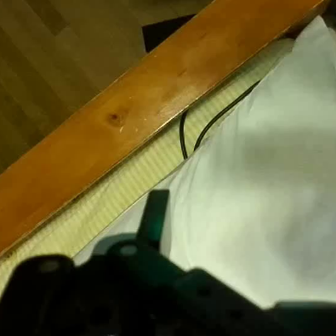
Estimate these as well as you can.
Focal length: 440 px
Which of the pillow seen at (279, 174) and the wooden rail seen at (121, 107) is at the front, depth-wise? The pillow
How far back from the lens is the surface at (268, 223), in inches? About 14.8 in
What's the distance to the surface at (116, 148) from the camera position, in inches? About 17.9 in
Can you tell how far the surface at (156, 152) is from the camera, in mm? About 555 mm
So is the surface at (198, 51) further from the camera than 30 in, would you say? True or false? False
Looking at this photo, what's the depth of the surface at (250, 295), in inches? About 15.0 in
